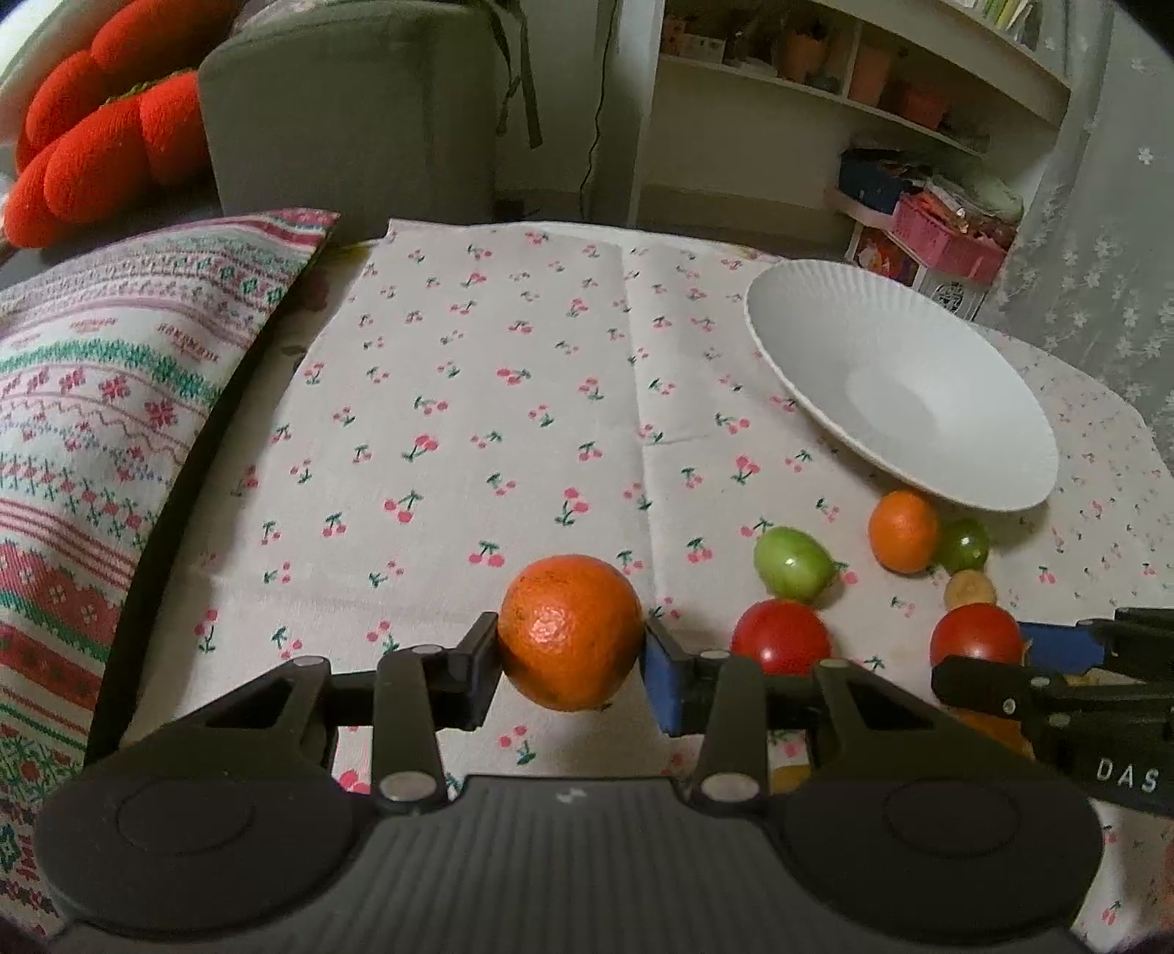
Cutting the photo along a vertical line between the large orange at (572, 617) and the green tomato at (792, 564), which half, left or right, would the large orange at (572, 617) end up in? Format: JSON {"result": "left"}
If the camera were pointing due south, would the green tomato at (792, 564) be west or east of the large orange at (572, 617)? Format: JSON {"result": "west"}
